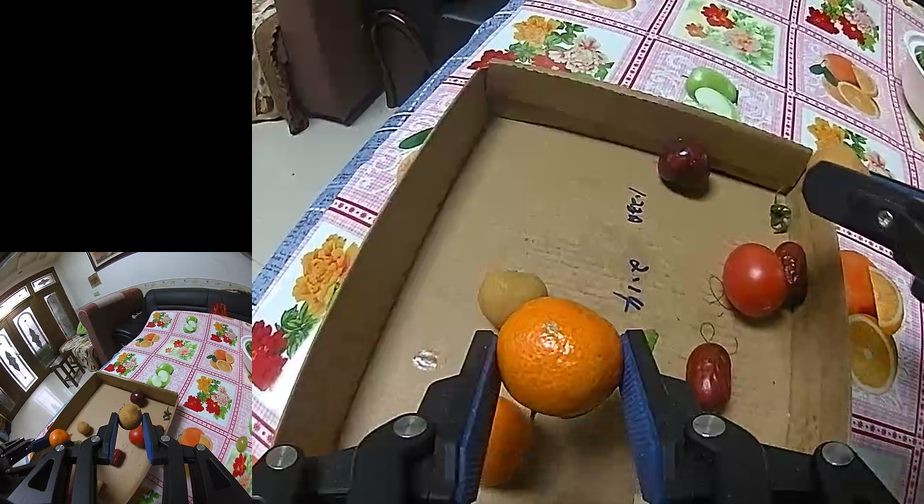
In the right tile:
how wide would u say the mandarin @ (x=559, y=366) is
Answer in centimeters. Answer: I'd estimate 3.2 centimeters.
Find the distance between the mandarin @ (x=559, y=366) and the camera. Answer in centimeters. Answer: The camera is 10.1 centimeters from the mandarin @ (x=559, y=366).
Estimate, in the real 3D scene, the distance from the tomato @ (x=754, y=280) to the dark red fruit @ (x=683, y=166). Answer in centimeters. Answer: Best guess: 7.5 centimeters.
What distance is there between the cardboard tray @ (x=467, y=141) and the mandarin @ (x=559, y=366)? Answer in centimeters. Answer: My estimate is 16.8 centimeters.
